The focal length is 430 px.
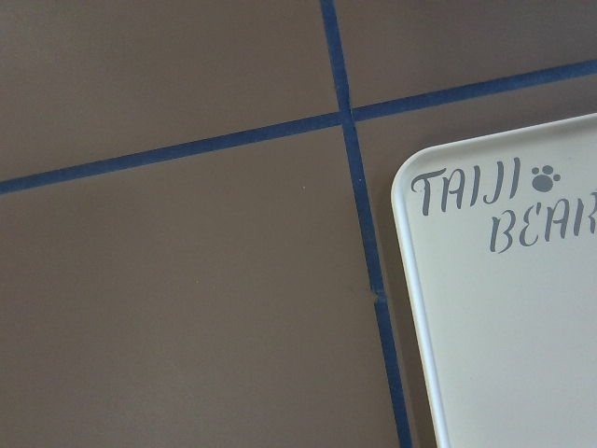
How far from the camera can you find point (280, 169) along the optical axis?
1.066ft

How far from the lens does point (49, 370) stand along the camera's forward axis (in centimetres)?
35.4

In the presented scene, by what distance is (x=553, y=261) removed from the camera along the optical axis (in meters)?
0.314

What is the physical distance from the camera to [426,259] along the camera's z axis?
1.050 feet

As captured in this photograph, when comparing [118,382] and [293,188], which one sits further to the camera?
[118,382]

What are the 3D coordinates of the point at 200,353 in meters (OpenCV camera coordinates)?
(-0.078, 0.100, 0.343)

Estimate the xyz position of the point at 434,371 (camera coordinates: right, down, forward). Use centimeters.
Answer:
(10.1, 10.8, 32.5)

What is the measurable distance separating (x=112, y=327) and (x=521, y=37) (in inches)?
14.76

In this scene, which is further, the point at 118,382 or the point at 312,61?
the point at 118,382

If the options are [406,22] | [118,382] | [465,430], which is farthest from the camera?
[118,382]

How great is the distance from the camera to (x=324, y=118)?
31.9 centimetres

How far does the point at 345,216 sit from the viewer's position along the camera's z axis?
1.065 ft

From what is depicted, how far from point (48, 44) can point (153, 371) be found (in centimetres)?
26.6

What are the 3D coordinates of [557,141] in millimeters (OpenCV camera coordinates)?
(182, -60, 305)

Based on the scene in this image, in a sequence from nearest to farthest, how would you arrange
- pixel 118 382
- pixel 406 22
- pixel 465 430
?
pixel 406 22 → pixel 465 430 → pixel 118 382

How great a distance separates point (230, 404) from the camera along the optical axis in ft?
1.134

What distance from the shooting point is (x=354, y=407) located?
33.8 cm

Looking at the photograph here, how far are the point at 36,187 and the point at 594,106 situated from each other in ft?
1.374

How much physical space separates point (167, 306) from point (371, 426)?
185 mm

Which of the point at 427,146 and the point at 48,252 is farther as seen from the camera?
the point at 48,252

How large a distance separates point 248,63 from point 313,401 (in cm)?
26.3

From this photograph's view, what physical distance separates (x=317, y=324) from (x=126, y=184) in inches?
7.19

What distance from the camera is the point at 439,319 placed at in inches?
12.74
